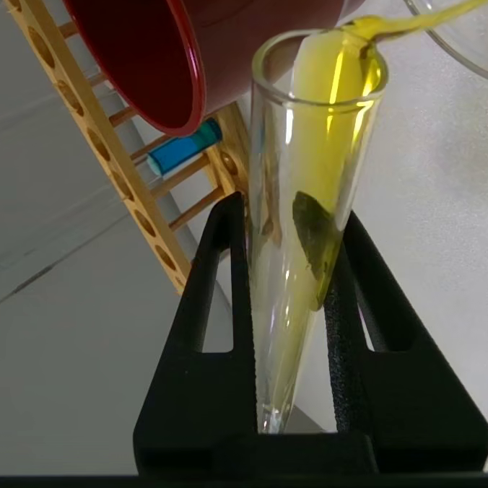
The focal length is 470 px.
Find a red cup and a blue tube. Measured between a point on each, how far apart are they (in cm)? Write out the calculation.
Red cup: at (156, 34), depth ~ 18.4 cm
Blue tube: at (178, 149), depth ~ 30.1 cm
Offset in the image plane ~ 2.8 cm
Depth offset = 30.1 - 18.4 = 11.7 cm
Straight-line distance = sqrt(offset in the image plane**2 + depth offset**2) = sqrt(2.8**2 + 11.7**2) = 12.0 cm
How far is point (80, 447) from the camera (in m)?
0.574
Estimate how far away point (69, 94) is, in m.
0.258
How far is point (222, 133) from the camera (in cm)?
31.4
